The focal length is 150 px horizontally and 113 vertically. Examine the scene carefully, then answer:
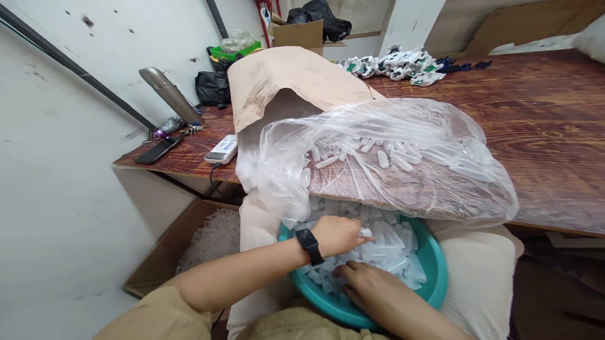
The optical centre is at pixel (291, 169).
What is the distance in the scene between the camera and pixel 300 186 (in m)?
0.30

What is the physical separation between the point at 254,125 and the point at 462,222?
512 millimetres

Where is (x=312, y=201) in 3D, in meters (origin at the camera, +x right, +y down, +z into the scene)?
(0.051, 0.104, 0.360)

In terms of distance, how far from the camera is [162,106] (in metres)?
0.63

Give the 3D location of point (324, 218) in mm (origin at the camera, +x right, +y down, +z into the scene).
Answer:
(68, 133, 303)

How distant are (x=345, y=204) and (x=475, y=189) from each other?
0.24 metres

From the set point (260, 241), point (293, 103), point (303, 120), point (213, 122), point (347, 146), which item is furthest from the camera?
point (213, 122)

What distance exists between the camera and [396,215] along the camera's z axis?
339 mm

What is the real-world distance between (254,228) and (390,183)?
1.045 ft

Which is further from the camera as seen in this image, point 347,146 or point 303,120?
point 347,146

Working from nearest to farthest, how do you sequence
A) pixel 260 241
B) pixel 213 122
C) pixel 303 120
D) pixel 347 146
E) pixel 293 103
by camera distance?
pixel 303 120, pixel 260 241, pixel 347 146, pixel 293 103, pixel 213 122

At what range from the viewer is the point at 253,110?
0.33 m

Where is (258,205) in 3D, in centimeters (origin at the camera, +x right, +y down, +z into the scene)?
(-7.4, 10.9, 33.8)

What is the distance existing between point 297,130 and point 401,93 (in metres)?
0.60

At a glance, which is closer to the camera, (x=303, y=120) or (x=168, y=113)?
(x=303, y=120)

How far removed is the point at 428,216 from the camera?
268 millimetres

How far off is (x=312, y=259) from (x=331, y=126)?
303mm

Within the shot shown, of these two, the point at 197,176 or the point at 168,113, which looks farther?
the point at 168,113

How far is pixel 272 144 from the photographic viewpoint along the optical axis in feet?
1.06

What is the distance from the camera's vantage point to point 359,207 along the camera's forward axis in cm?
37.2

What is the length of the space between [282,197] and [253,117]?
23.0cm

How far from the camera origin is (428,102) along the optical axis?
0.31 m

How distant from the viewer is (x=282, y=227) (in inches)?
12.78
